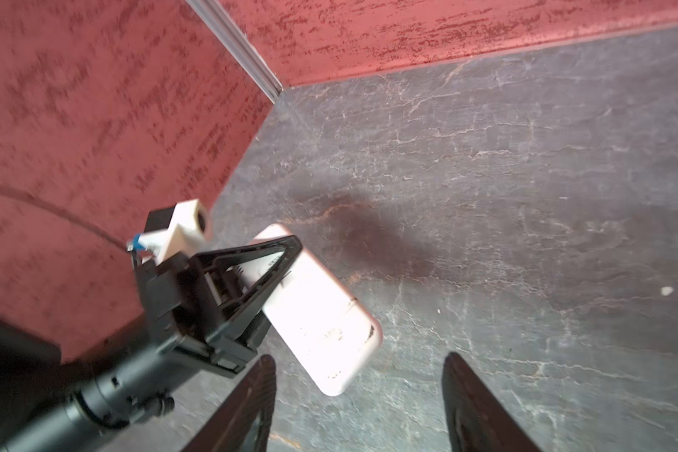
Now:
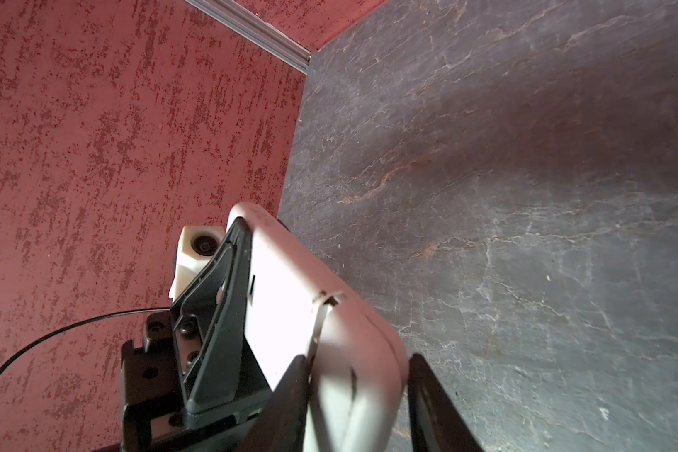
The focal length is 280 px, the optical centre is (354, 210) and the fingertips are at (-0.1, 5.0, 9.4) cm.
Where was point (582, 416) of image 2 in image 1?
[444, 418]
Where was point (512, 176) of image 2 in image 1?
[427, 232]
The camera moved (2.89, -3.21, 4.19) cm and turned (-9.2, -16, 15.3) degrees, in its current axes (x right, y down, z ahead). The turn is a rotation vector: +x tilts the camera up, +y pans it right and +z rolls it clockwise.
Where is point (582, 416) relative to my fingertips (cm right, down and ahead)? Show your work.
In image 1: (444, 418)
Lens distortion: small
Corrected for the turn = (444, 418) rotated by (9.2, 16, -15.3) degrees = (579, 340)
Shift in y = 340 - 416 = -76 px
Pixels from centre = 340 - 210 = 130 px
Depth = (focal length * move down - pixels from centre * move ahead) / shift = (280 * (-3.21) - 130 * 4.19) / (-76) = (-898.8 - 544.7) / (-76) = -1443.5 / (-76) = 19.0 cm
Right of the camera: about 15.5 cm
Down from the camera: about 13.1 cm
Offset = (right, down, depth) - fingertips = (15.5, 13.1, 19.0) - (-0.1, 5.0, 9.4) = (15.6, 8.1, 9.6) cm
If I closed now, would that point be between the fingertips? no
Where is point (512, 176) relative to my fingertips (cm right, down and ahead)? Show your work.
In image 1: (427, 232)
Lens distortion: small, but non-square pixels can throw off triangulation
Depth: about 24.5 cm
Right of the camera: about 13.8 cm
Down from the camera: about -2.8 cm
Offset = (right, down, depth) - fingertips = (13.8, -2.8, 24.5) - (-0.1, 5.0, 9.4) = (13.9, -7.8, 15.1) cm
If I closed now, would that point be between the fingertips? no
